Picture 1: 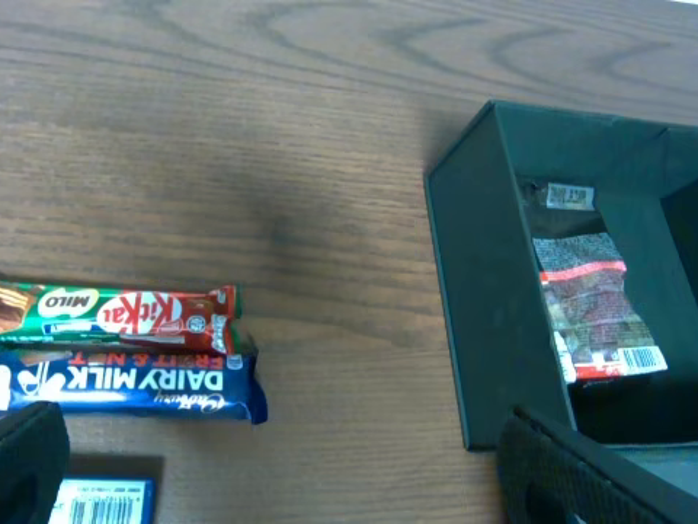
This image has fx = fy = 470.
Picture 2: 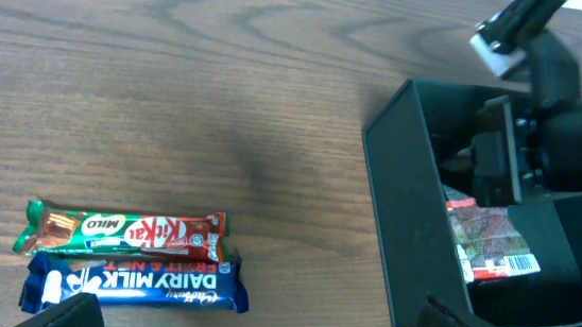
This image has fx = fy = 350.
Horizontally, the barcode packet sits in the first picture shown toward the right.
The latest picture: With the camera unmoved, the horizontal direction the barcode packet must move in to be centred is left.
